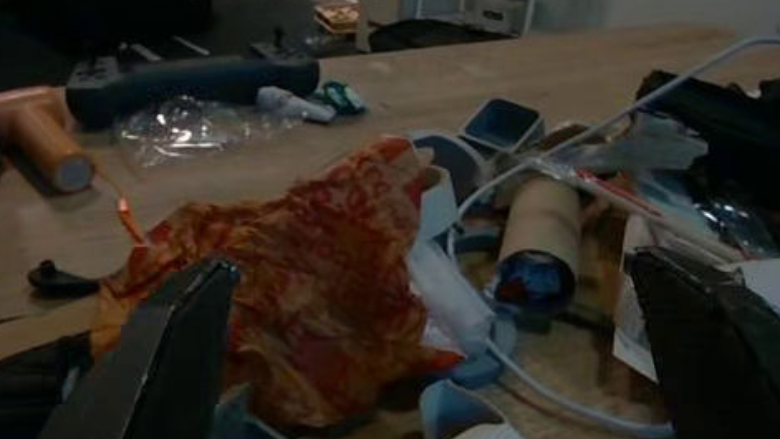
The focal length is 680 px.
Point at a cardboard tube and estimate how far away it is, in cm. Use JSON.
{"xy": [539, 241], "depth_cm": 32.6}
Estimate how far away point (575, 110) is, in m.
0.594
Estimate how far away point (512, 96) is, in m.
0.621
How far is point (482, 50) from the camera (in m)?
0.745
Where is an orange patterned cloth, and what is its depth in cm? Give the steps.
Pixel: (302, 274)
Edge pixels: (241, 203), (316, 426)
Apparent span = √((316 - 241)² + (426 - 203)²) = 235 px
Actual span ≈ 10.2 cm
Distance = focal length × actual span / apparent span = 680 × 10.2 / 235 = 29.5 cm
